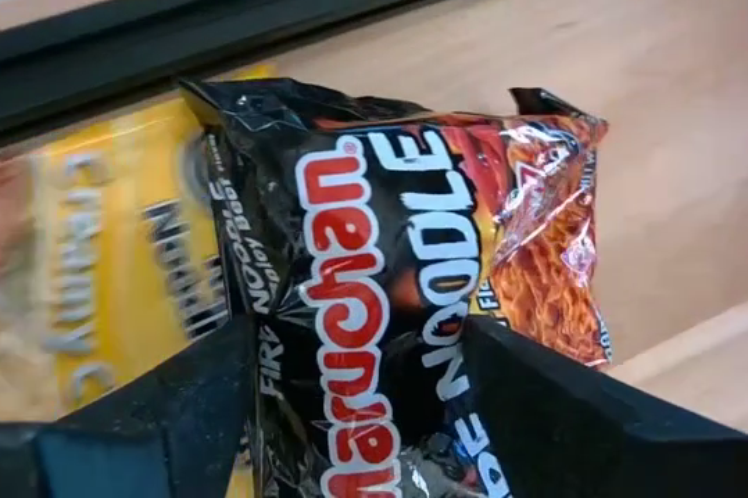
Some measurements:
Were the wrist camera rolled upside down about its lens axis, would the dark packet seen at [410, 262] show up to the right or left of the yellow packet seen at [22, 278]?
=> left
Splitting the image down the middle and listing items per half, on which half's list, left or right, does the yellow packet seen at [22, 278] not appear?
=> right
